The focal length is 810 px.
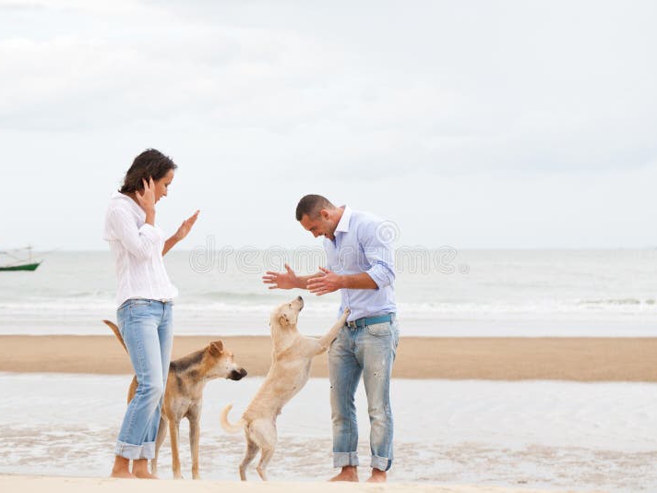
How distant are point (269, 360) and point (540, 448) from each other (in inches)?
258

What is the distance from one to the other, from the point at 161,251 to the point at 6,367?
843cm

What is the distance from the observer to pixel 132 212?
4.57 m

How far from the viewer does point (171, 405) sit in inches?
201

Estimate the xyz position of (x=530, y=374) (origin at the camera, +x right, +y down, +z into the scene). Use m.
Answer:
(2.79, 1.77, 11.15)

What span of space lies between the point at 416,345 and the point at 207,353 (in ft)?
32.2

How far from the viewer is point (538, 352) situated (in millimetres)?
13535

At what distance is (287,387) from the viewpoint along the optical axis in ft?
16.9

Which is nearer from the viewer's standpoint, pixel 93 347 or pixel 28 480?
pixel 28 480

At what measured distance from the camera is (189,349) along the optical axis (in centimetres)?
1482

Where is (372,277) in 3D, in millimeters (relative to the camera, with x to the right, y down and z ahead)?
(266, 188, 4898)

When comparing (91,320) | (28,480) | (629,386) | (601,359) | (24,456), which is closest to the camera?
(28,480)

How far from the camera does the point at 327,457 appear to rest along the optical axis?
253 inches

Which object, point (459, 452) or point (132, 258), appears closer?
point (132, 258)

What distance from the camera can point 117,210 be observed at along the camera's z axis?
14.8ft

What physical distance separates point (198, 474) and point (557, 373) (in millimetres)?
7189

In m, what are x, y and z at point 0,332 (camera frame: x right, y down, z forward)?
(-7.41, 1.95, 18.21)

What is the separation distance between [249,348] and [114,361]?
2739 mm

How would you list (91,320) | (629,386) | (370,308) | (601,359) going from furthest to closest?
(91,320), (601,359), (629,386), (370,308)

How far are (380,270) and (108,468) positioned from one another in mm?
2712

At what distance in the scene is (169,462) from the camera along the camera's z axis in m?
6.25

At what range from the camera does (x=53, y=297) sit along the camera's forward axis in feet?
126

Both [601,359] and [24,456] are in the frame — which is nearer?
[24,456]
